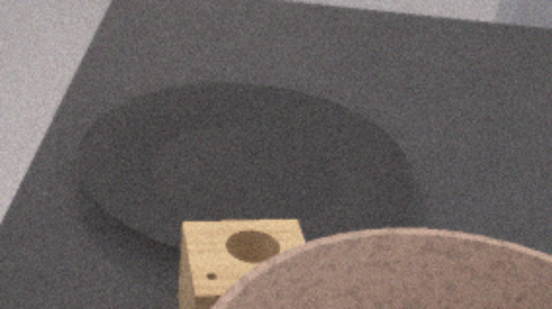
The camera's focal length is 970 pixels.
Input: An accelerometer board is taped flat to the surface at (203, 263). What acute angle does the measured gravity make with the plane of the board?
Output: Approx. 89°.
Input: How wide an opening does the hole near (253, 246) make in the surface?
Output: Approx. 0.03 m.
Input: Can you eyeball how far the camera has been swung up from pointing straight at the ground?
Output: Approx. 59°.
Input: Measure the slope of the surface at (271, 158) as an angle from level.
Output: Approx. 0°.
